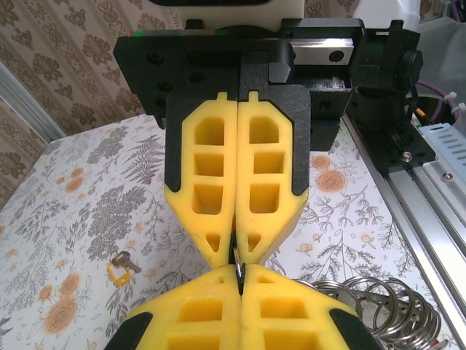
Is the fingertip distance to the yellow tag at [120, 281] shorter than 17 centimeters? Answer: No.
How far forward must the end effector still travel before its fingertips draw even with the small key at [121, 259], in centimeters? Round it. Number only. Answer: 24
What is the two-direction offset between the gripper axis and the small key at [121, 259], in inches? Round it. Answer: 6 left / 8 down
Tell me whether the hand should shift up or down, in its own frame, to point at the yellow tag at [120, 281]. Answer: down
